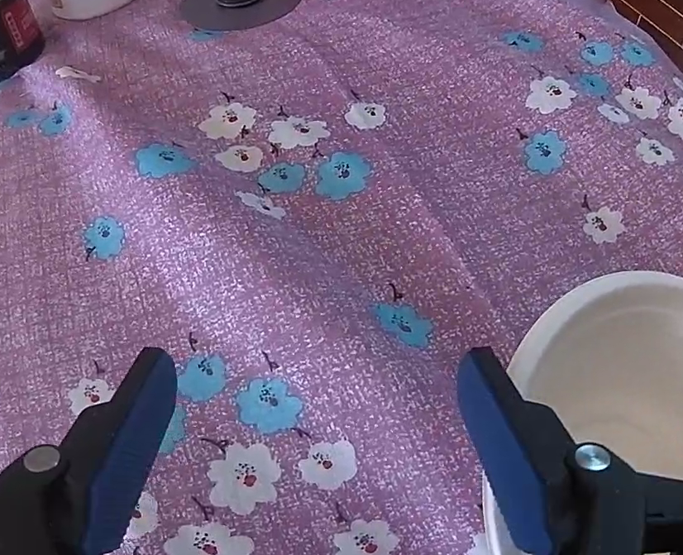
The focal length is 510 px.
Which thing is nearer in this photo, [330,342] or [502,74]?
[330,342]

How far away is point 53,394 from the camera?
172mm

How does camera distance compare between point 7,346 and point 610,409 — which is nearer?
point 610,409

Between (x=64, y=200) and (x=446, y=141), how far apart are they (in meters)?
0.187

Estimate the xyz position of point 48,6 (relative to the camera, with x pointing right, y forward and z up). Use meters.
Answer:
(-0.235, 0.315, 0.212)

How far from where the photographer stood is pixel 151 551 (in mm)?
145

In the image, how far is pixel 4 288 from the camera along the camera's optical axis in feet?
0.635

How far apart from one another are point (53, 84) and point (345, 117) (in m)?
0.174

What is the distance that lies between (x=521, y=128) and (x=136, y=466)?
222 mm

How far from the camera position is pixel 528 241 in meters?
0.204

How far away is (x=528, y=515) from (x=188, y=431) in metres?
0.127

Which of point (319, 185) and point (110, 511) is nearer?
point (110, 511)

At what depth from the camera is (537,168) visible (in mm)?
224

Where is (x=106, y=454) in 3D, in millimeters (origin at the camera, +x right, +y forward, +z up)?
(-38, 74, -30)

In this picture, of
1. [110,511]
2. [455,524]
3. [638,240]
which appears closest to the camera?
[110,511]

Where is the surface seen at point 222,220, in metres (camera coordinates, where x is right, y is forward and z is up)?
(-0.045, 0.189, 0.021)

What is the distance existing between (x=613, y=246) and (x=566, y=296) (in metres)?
0.090

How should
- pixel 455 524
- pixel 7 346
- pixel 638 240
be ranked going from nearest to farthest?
pixel 455 524 → pixel 7 346 → pixel 638 240

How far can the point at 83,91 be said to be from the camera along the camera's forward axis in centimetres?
23.0

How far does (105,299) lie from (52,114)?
12.9 centimetres

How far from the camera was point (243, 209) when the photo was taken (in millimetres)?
195

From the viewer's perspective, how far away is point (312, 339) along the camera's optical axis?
16.9cm

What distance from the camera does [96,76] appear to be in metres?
0.255
